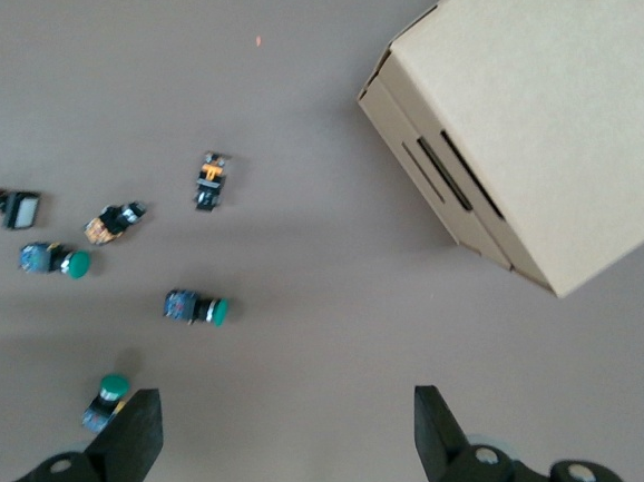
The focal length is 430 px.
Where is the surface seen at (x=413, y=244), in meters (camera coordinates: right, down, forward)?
(0.127, 0.005, 0.600)

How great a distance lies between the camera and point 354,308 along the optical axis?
61.3 cm

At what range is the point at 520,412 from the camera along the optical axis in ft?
2.12

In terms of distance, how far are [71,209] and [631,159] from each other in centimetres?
63.1

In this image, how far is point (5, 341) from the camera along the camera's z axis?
607mm

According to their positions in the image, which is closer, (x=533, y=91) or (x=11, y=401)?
(x=533, y=91)

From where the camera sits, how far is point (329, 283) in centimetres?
60.7

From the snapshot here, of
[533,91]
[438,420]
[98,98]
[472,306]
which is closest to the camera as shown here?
[438,420]

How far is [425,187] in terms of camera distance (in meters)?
0.55

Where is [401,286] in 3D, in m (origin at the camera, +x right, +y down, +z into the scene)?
(0.112, 0.064, 0.610)

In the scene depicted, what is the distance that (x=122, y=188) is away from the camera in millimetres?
577

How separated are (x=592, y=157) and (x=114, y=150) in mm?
544

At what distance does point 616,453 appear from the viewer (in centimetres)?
65.9

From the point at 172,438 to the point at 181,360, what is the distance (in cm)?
12.6

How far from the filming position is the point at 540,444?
654 millimetres

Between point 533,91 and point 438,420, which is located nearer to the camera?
point 438,420

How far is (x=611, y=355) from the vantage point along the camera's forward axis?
2.080 ft

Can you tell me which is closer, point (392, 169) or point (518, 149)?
point (518, 149)

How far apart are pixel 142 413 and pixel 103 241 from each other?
0.49 meters

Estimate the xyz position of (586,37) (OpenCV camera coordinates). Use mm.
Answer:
(196, -151, 317)

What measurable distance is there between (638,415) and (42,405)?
888 millimetres

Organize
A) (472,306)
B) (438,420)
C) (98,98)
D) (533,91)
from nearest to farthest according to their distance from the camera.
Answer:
(438,420), (533,91), (98,98), (472,306)

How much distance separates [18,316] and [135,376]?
0.18 meters
